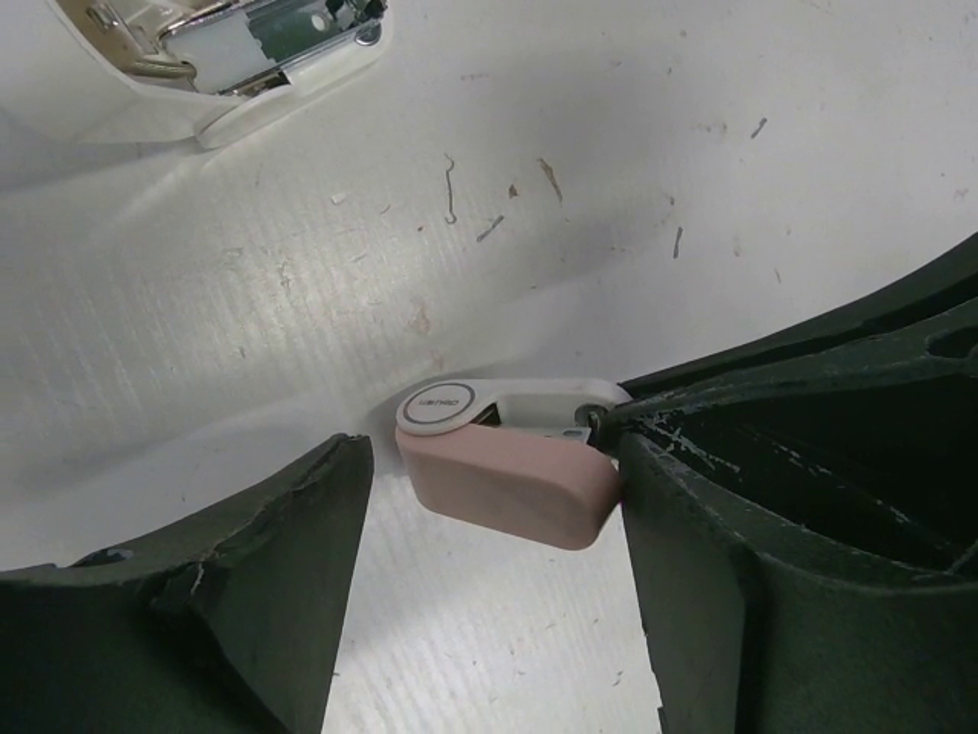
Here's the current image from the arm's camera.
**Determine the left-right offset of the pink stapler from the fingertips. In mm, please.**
right by 2

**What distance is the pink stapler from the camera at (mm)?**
147

